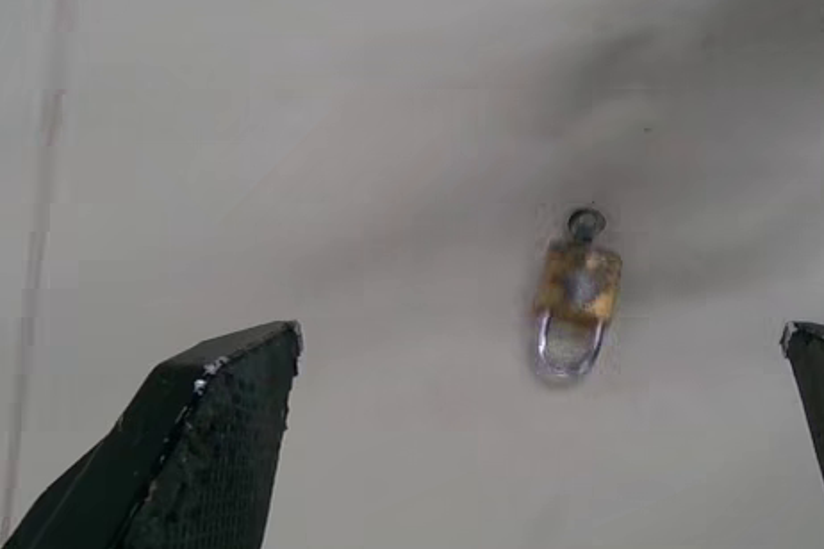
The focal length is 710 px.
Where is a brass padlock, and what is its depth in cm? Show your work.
Position in the image: (578, 284)
Opposite edges: (540, 285), (614, 304)
Size in the image = sqrt((614 - 540)^2 + (304 - 285)^2) = 76 px
Actual size: about 2.2 cm
Depth = focal length * actual size / size in the image = 710 * 2.2 / 76 = 20.6 cm
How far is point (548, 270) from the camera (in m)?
0.211
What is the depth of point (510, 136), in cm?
23.1
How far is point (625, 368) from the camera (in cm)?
19.7
